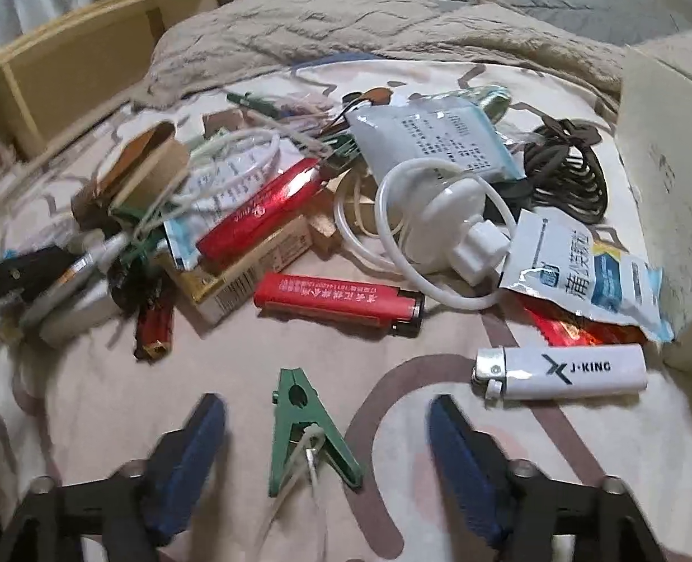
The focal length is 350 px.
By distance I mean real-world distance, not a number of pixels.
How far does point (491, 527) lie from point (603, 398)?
0.292ft

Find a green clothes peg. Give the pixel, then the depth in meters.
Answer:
[294, 416], 0.114 meters

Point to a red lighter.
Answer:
(337, 300)

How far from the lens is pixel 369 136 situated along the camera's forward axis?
179 mm

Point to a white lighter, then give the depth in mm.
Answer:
(561, 373), 110 mm

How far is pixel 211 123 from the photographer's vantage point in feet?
0.928

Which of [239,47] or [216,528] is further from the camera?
[239,47]

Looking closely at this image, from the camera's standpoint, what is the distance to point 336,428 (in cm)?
11.9

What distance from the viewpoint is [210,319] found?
0.537 ft

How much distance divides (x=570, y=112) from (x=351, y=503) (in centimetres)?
42.6

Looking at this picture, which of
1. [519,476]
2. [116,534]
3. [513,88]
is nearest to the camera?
[116,534]

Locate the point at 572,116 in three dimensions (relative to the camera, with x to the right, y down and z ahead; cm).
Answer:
(25.5, -19.1, 29.7)

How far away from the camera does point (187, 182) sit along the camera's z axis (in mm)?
192

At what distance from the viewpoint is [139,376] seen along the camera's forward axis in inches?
5.79

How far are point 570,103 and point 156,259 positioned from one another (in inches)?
17.70

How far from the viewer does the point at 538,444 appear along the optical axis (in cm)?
10.2

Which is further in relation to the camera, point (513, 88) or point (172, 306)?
point (513, 88)

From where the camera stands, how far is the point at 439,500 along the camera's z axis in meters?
0.095

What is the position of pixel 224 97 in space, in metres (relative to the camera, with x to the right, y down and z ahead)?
(-0.186, -0.296, 0.469)

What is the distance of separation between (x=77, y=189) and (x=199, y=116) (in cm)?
19.1

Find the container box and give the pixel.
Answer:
[690, 177]
